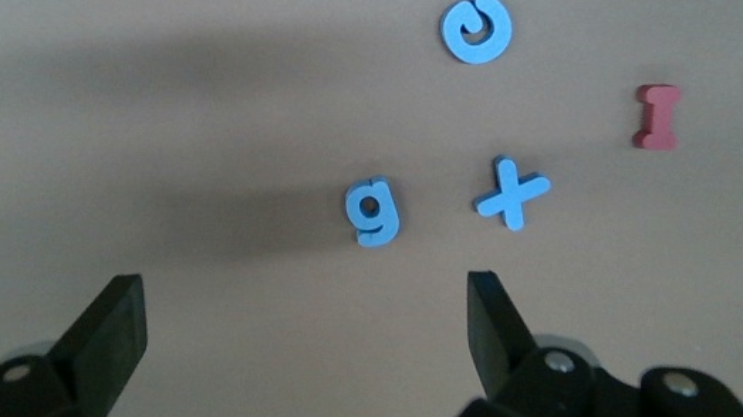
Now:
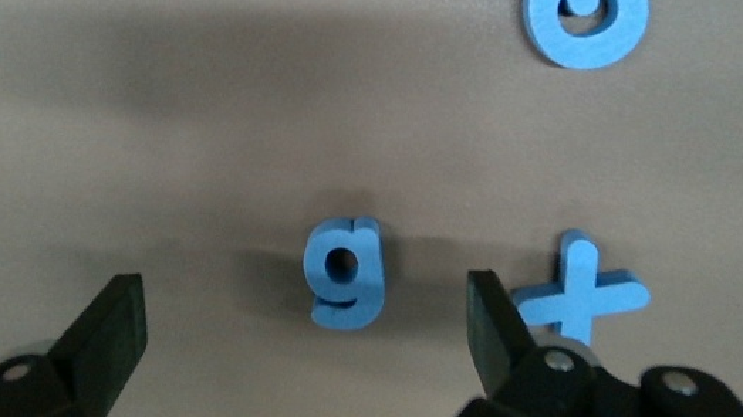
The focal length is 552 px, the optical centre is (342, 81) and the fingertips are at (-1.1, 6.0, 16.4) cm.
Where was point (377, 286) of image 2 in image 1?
[393, 215]
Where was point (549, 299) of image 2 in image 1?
[494, 198]
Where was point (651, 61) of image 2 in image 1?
[520, 49]
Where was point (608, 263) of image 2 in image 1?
[523, 169]
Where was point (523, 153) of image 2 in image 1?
[461, 117]
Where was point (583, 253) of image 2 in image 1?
[507, 167]
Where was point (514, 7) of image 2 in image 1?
[437, 34]
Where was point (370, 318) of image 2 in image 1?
[393, 234]
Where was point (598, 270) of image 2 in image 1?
[518, 175]
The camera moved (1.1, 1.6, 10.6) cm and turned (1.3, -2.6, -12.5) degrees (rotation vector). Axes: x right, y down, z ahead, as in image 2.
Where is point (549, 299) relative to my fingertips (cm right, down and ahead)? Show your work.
In image 1: (494, 198)
Lens distortion: small
Without the rotation = (494, 198) rotated by (-1.3, 2.6, 12.5) degrees = (491, 246)
Disparity in x = 491 - 549 = -58 px
Pixels from centre = 491 - 342 = 149 px
Depth = (focal length · move right - pixels from centre · move ahead) / disparity = (552 · 1.1 - 149 · 10.6) / (-58) = (607.2 - 1579.4) / (-58) = -972.2 / (-58) = 16.8 cm
Right of the camera = (x - centre x) · depth / focal length = (549 - 342) · 16.8 / 552 = 6.3 cm
Down from the camera = (y - centre y) · depth / focal length = (299 - 81) · 16.8 / 552 = 6.6 cm
Offset = (right, down, depth) - fingertips = (6.3, 6.6, 16.8) - (-1.1, 6.0, 16.4) = (7.4, 0.6, 0.4) cm
Between the fingers? no
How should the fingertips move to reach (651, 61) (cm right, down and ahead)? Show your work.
In image 1: (520, 49)
Lens distortion: small
Without the rotation = (520, 49) rotated by (-1.3, 2.6, 12.5) degrees = (549, 104)
Disparity in x = 549 - 651 = -102 px
Pixels from centre = 549 - 342 = 207 px
Depth = (focal length · move right - pixels from centre · move ahead) / disparity = (552 · 1.1 - 207 · 10.6) / (-102) = (607.2 - 2194.2) / (-102) = -1587 / (-102) = 15.6 cm
Right of the camera = (x - centre x) · depth / focal length = (651 - 342) · 15.6 / 552 = 8.7 cm
Down from the camera = (y - centre y) · depth / focal length = (61 - 81) · 15.6 / 552 = -0.6 cm
Offset = (right, down, depth) - fingertips = (8.7, -0.6, 15.6) - (-1.1, 6.0, 16.4) = (9.8, -6.6, -0.8) cm
Between the fingers? no
